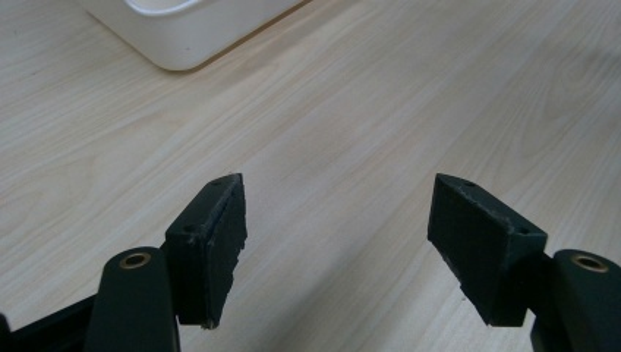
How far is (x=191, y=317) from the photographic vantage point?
0.233 ft

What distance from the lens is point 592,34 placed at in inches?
10.53

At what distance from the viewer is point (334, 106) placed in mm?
212

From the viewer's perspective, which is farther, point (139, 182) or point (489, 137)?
point (489, 137)

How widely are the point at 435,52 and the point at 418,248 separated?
0.534 ft

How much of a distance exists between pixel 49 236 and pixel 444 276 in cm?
20.0

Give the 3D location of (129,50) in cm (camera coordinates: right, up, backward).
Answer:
(-13.2, 9.2, -23.1)

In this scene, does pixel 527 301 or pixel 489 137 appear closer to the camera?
pixel 527 301

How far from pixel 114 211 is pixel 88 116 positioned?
7.4cm

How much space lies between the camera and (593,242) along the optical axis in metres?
0.17

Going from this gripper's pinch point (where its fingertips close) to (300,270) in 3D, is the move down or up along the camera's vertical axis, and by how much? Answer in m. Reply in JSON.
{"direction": "down", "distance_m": 0.040}

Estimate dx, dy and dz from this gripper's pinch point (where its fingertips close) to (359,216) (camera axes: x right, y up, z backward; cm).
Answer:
(1.7, -1.6, -6.0)

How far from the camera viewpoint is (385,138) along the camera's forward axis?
0.20 metres

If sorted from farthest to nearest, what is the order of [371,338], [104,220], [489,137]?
[489,137]
[104,220]
[371,338]

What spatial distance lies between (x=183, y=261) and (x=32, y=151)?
0.18m

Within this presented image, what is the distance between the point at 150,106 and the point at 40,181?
7.3cm

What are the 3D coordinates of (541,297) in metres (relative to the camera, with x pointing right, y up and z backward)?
(0.049, -0.026, -0.066)

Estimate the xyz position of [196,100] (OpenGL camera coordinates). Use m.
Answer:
(-0.074, 0.050, -0.210)

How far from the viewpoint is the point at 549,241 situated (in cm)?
16.9

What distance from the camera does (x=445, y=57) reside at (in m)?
0.24

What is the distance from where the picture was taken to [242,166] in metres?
0.18

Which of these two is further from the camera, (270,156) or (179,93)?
(179,93)

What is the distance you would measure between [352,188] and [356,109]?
0.198 ft

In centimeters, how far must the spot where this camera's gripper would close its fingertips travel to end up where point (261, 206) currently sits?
7.1

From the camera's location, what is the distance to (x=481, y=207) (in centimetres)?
7.7

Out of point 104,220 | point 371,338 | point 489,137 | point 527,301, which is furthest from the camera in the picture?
point 489,137

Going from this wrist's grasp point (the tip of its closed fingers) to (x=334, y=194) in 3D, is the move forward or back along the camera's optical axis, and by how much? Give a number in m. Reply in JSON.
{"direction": "forward", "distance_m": 0.066}
